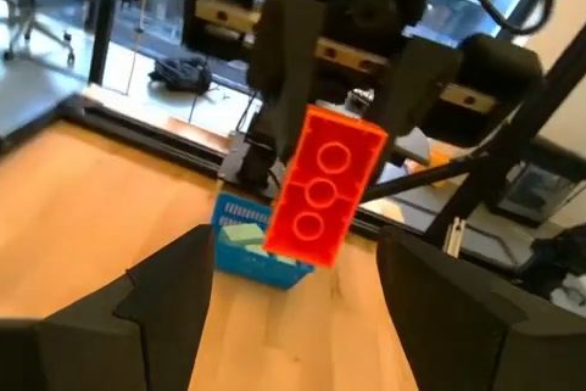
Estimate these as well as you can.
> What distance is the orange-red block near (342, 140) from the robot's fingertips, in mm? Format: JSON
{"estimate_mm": 51}
